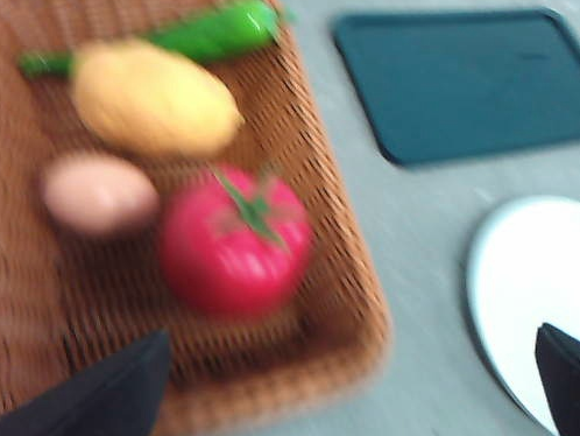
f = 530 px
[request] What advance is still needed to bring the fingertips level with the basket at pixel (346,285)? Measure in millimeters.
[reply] 161 mm
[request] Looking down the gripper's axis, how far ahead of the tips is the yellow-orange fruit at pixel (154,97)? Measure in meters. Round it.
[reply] 0.21 m
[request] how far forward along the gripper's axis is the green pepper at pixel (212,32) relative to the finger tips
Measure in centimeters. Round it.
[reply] 27 cm
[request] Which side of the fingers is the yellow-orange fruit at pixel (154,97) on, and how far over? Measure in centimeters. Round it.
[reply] 12 cm left
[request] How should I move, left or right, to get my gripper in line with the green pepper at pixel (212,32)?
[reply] left
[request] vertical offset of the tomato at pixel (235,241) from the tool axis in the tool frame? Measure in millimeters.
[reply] 35 mm down
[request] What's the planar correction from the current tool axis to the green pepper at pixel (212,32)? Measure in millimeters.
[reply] 96 mm left, 61 mm up
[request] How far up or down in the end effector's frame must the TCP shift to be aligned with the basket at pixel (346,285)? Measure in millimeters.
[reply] 71 mm down
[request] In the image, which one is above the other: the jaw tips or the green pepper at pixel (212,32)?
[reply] the green pepper at pixel (212,32)
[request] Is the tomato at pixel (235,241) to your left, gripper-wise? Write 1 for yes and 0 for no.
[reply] 1
